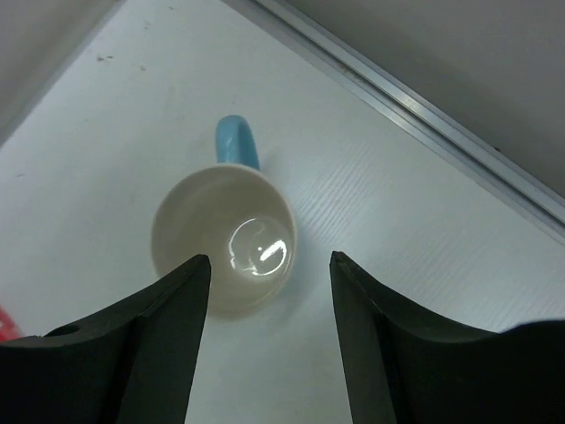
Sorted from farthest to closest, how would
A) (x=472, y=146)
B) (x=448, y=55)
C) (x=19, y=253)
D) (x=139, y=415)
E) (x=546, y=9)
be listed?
(x=19, y=253), (x=472, y=146), (x=448, y=55), (x=546, y=9), (x=139, y=415)

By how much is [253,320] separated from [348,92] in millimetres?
202

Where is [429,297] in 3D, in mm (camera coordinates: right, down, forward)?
(110, 64, 267)

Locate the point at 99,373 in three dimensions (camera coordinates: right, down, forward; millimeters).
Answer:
(-31, 28, 61)

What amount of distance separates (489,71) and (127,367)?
26.5 cm

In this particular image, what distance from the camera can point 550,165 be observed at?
0.27 meters

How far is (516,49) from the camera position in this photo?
0.21m

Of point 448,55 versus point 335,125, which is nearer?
point 448,55

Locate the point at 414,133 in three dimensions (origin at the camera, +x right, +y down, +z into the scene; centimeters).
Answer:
(10.6, -6.3, 28.9)

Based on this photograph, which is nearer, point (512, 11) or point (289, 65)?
point (512, 11)

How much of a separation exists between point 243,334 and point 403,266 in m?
0.14

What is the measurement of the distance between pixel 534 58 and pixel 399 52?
10.1 centimetres

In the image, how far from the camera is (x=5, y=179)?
332 mm

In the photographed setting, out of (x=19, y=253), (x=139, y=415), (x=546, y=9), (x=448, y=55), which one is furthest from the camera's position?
(x=19, y=253)

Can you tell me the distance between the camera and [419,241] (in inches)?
10.80

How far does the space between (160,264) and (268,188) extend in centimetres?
7.0

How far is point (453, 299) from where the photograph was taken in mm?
265

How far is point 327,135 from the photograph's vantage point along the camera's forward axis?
296 millimetres

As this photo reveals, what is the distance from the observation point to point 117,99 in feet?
1.08

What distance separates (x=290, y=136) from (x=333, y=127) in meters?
0.04

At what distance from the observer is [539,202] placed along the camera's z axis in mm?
270

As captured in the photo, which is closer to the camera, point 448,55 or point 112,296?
point 448,55

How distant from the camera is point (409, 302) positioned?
0.09m
